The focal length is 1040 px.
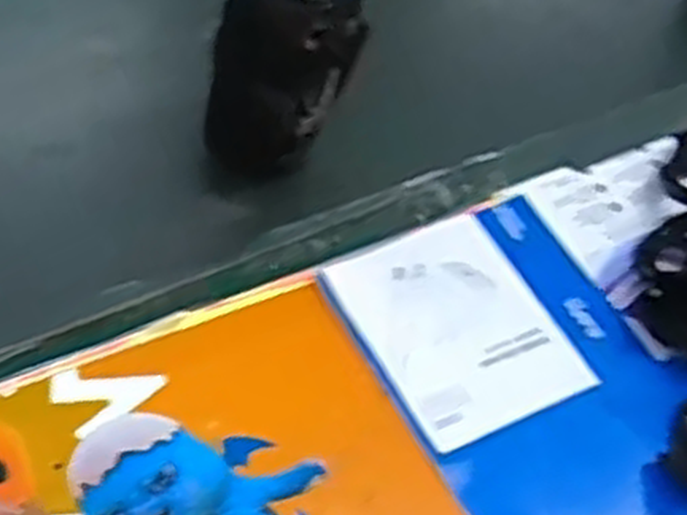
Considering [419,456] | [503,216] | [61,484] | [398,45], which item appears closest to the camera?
[61,484]

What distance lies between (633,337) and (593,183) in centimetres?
10.3

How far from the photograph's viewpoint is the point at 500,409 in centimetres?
54.8

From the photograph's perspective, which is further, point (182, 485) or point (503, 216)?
point (503, 216)

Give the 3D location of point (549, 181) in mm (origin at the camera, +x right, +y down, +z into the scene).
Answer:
(117, -43, 655)

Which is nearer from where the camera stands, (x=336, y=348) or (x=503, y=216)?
(x=336, y=348)

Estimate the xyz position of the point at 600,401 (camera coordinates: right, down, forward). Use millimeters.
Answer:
(129, 76, 574)

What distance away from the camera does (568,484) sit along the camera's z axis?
1.766 feet

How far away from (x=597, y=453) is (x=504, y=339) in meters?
0.073

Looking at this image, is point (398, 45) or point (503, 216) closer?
point (503, 216)

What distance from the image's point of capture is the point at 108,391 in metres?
0.512

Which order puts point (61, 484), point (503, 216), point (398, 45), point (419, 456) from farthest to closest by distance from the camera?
point (398, 45) → point (503, 216) → point (419, 456) → point (61, 484)

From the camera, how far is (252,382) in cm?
53.1

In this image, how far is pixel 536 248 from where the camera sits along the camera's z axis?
2.053ft

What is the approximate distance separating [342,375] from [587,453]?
5.06 inches

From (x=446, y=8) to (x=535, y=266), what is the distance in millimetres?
301

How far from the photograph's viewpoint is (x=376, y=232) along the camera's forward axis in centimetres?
61.4

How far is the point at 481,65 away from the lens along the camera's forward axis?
0.853 m

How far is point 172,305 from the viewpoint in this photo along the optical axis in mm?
559

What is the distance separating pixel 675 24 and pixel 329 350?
415 millimetres

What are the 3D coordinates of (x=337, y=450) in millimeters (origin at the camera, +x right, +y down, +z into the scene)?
(-5, 96, 519)

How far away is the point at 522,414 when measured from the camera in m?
0.553

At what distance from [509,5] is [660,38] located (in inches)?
4.25
